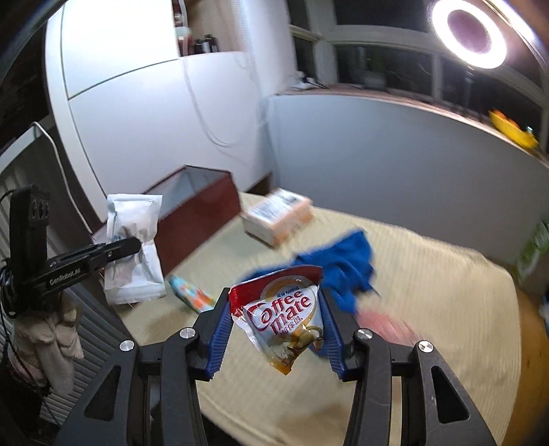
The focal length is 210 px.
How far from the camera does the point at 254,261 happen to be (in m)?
0.348

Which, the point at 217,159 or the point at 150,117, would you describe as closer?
the point at 150,117

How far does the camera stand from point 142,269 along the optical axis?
0.197 metres

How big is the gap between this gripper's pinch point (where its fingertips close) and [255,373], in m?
0.152

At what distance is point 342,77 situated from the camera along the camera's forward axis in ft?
3.367

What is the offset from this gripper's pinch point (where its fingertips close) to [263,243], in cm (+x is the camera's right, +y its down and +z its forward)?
(-2.4, -2.6, 24.8)

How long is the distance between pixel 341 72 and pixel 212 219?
51.54 inches

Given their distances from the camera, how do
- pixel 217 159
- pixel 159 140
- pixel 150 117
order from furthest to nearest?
pixel 217 159
pixel 159 140
pixel 150 117

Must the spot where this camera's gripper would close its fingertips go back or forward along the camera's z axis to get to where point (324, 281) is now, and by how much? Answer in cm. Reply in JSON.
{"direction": "forward", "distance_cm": 11.7}

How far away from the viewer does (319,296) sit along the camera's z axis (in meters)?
0.108

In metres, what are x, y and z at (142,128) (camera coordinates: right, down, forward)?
(-0.316, -0.258, 0.380)

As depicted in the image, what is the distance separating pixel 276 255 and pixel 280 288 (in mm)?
235

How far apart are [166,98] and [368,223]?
0.553 metres

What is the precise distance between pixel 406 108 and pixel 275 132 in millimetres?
496

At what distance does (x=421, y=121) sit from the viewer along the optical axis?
43.9 centimetres

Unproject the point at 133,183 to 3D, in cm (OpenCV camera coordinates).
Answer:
(-34.2, -12.9, 41.4)

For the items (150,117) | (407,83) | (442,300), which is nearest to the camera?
(442,300)

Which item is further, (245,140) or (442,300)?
(245,140)

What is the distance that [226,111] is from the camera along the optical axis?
0.574 m

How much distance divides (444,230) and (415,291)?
21.00 inches

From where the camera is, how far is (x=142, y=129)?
1.249 feet

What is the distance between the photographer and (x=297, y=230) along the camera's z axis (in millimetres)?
388

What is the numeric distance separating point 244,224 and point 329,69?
1.276m

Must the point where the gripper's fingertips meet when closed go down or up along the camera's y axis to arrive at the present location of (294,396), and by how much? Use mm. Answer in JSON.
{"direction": "down", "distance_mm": 139}

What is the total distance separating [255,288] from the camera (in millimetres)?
114

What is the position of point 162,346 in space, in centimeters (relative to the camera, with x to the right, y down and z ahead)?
(-4.6, 4.4, 6.8)

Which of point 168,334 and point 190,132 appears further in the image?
point 190,132
